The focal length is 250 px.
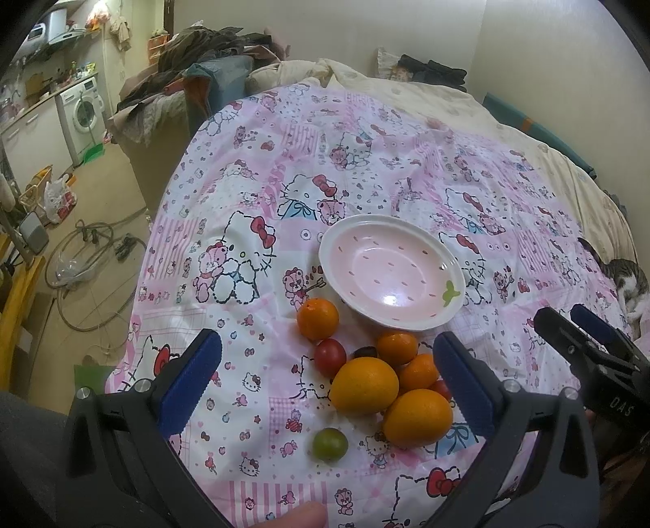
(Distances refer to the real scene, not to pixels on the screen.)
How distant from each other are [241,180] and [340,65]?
34.67 inches

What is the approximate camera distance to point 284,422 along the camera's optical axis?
0.600 feet

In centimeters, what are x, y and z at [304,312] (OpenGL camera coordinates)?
(-2.1, -5.1, -24.0)

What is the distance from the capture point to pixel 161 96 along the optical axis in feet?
1.67

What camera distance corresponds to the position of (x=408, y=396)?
0.19 m

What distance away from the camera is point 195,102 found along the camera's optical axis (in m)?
0.38

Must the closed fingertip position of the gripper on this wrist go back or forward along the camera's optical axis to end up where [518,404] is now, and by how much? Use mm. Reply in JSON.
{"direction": "back", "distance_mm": 82}

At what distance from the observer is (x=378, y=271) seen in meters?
0.33

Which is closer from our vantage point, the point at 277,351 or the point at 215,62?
the point at 277,351

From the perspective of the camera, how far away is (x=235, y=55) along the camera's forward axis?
0.59m

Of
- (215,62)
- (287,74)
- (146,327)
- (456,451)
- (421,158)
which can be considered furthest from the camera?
(287,74)

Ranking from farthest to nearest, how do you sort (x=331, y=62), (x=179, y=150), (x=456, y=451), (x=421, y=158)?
(x=331, y=62)
(x=179, y=150)
(x=421, y=158)
(x=456, y=451)

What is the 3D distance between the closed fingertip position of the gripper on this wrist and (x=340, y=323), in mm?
143

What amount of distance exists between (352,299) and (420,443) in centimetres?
16.3

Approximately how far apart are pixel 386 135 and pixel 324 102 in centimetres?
22.9

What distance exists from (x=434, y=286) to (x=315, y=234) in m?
0.18

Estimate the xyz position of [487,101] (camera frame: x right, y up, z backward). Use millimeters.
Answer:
(1015, 1001, -1089)

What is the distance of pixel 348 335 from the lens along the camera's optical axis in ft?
0.85

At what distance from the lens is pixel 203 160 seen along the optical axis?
383mm

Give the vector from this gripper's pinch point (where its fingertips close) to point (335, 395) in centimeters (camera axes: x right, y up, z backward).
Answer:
(0.8, -7.9, -5.9)

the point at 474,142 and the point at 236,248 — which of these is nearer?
the point at 236,248

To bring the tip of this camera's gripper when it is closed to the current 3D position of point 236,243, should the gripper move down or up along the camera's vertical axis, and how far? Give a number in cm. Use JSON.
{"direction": "up", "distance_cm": 5.6}

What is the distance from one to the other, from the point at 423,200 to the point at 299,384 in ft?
1.27

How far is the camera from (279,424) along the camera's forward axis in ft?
0.59

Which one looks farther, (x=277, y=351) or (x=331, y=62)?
(x=331, y=62)

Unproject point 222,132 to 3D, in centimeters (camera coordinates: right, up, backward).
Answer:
(-19.8, 24.5, -40.6)

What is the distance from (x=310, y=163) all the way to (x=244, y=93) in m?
0.43
